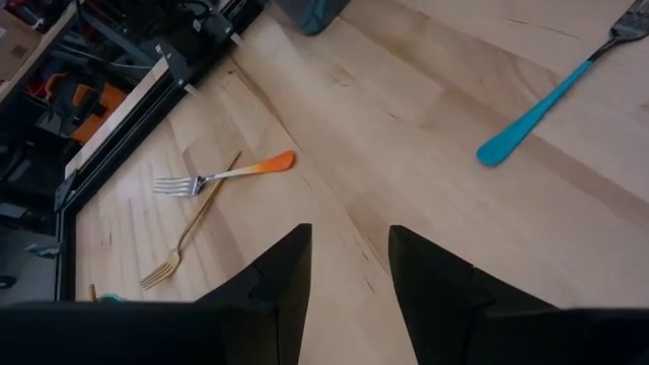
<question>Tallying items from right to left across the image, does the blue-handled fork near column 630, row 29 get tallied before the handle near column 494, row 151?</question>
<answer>yes</answer>
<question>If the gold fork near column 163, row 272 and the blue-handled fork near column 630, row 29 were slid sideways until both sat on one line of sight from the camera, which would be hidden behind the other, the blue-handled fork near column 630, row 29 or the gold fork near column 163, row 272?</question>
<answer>the gold fork</answer>
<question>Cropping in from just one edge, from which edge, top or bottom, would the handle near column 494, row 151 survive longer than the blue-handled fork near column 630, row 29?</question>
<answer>top</answer>
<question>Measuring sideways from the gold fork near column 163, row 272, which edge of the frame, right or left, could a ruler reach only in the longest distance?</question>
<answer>right</answer>
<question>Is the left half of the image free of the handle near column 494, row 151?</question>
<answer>yes</answer>
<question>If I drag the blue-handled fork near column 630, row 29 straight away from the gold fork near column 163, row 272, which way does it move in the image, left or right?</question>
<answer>right</answer>
